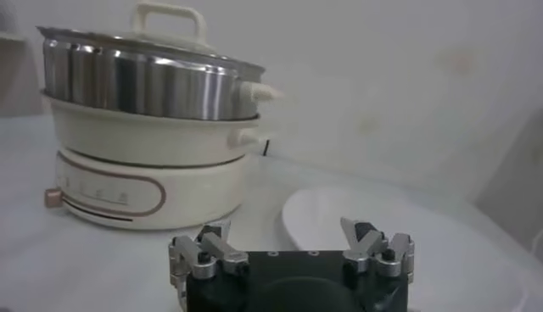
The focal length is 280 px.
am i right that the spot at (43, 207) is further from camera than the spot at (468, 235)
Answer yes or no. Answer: No
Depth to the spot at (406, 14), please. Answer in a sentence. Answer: It's roughly 0.651 m from the lens.
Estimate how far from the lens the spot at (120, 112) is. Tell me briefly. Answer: Maybe 0.289 m.
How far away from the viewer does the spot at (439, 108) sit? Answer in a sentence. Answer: The camera is 0.684 m from the spot at (439, 108).
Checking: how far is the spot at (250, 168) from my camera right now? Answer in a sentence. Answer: It's about 0.650 m away.
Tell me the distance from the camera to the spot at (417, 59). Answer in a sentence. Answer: Its depth is about 0.669 m.
